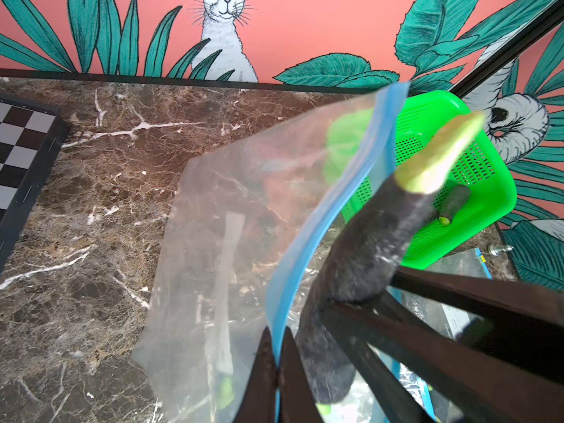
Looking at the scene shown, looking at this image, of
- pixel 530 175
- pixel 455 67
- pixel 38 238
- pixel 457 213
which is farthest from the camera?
pixel 455 67

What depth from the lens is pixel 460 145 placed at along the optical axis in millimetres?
80

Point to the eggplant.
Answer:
(366,249)

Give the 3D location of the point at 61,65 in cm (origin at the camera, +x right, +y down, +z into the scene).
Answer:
(-39.4, -24.4, 40.7)

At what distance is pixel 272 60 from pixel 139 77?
26.4 centimetres

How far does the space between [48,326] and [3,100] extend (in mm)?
306

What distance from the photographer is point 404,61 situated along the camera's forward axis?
1.886 feet

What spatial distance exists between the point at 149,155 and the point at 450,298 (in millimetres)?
436

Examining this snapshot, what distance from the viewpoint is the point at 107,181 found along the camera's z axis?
36.8cm

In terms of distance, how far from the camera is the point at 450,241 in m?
0.399

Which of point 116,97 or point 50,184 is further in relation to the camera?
point 116,97

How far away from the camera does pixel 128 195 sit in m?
0.370

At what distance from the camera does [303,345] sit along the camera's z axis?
113 mm

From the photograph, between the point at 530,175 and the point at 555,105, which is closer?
the point at 555,105

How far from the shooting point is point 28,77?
0.383 meters

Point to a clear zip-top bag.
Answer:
(238, 219)

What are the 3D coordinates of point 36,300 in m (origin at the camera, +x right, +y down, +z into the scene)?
(-0.322, 0.109, 0.305)

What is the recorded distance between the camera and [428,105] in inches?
20.14

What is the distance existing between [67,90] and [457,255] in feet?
2.617
